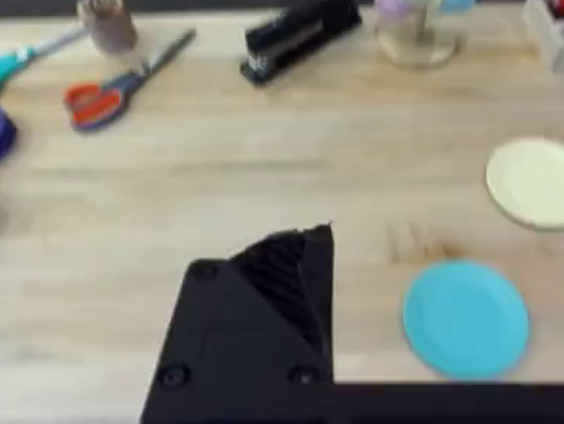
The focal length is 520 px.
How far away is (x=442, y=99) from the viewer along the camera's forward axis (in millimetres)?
624

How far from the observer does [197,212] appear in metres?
0.577

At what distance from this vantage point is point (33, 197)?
61.3 cm

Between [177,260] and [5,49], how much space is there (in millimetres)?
441

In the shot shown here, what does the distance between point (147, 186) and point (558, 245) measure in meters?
0.445

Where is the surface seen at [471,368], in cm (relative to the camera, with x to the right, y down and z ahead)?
(16.7, 13.8, 44.9)

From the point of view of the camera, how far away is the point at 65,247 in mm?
572

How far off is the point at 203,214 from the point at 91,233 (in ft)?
0.389

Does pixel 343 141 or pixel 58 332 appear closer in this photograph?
pixel 58 332

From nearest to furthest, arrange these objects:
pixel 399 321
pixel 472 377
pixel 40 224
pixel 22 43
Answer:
pixel 472 377 < pixel 399 321 < pixel 40 224 < pixel 22 43

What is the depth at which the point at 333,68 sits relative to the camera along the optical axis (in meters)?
0.675

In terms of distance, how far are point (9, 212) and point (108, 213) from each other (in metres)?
0.111

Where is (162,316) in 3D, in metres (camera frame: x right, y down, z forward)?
(-0.113, 0.100, 0.519)

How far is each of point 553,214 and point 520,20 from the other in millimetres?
314

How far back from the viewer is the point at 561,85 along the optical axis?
24.19 inches

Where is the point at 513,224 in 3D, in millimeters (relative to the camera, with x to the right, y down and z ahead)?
(240, 14, 523)

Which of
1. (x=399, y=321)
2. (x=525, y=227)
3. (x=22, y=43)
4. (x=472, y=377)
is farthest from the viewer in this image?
(x=22, y=43)

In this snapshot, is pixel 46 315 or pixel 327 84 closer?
pixel 46 315

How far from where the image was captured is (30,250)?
1.886 feet

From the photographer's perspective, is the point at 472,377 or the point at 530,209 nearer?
the point at 472,377

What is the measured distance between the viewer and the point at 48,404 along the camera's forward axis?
0.489 meters

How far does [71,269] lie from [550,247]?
0.487m

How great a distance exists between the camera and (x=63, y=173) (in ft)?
2.055
